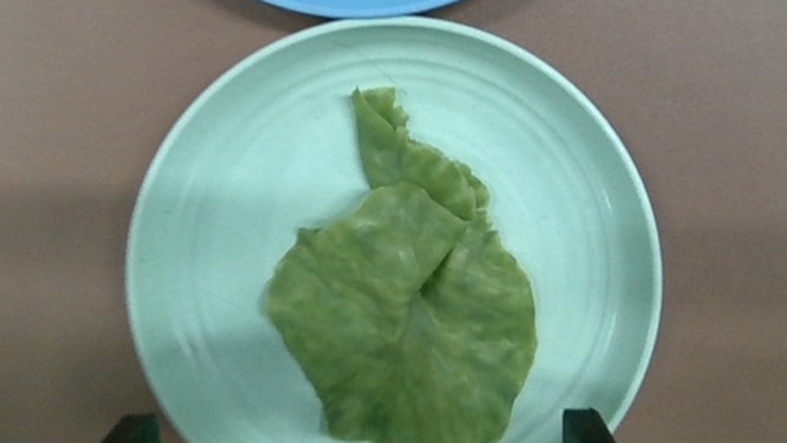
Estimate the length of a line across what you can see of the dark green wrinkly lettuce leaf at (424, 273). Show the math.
True size ~ 11.8 cm
Endpoints: (350, 439), (469, 174)
Apparent size = sqrt((469 - 350)**2 + (439 - 174)**2) = 290 px
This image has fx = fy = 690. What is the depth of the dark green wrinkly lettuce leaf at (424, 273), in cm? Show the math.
Depth = focal length * true size / apparent size = 690 * 11.8 / 290 = 28.1 cm
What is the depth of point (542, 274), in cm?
26.7
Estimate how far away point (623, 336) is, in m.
0.258
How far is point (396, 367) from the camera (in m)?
0.262
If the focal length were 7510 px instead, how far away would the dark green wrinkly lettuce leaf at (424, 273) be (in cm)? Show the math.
Depth = focal length * true size / apparent size = 7510 * 11.8 / 290 = 305.6 cm
